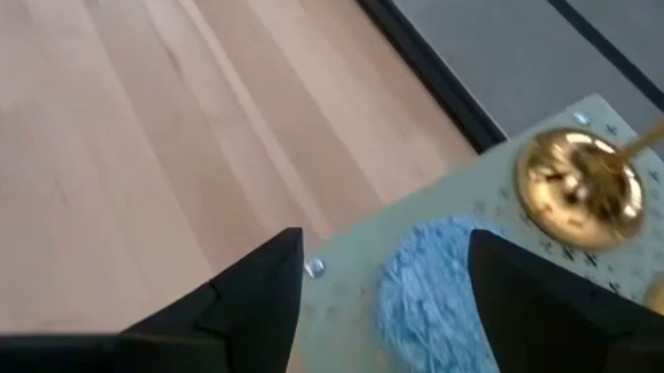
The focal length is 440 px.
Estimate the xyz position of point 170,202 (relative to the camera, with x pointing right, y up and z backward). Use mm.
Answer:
(-126, -12, -347)

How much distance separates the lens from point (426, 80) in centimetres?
40.3

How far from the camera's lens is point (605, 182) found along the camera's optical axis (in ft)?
0.656

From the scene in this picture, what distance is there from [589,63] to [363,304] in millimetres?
1683

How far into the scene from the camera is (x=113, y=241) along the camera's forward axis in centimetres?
33.2

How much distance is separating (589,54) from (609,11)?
0.864 feet

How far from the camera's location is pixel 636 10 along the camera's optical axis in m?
1.633

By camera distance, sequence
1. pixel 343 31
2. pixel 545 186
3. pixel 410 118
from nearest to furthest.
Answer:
1. pixel 545 186
2. pixel 410 118
3. pixel 343 31

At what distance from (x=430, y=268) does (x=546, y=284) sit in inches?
3.38

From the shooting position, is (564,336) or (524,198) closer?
(564,336)

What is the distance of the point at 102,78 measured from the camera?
38.8 cm

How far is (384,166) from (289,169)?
8.0 centimetres

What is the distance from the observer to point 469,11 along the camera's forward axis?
5.178ft

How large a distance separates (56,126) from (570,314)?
0.408m

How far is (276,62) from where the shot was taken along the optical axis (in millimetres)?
406

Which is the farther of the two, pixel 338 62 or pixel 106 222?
pixel 338 62

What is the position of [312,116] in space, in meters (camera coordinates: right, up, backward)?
(-0.017, 0.062, -0.386)

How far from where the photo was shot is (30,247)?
0.327 meters

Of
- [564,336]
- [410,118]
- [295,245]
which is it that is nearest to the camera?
[564,336]

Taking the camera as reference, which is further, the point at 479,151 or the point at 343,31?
the point at 343,31

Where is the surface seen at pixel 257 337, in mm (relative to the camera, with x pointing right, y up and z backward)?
(-12, -24, -71)

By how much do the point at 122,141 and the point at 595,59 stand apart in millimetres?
1669

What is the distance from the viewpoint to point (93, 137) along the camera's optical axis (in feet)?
1.198
